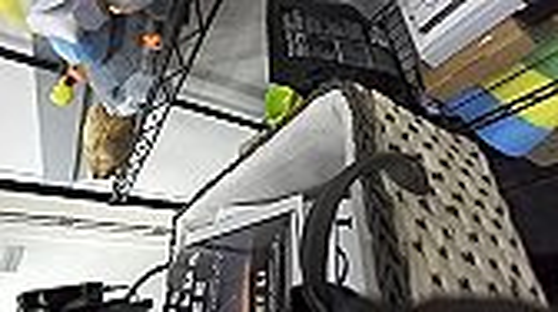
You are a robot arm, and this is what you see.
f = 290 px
(1) From this photo, how wide is the cardboard box at [503, 44]? Measure in cm. Leave out the unit.
Solution: 5.3
(2) Give me the depth of the cardboard box at [503, 44]. Measure in cm. Leave out the unit.
Solution: 36.5
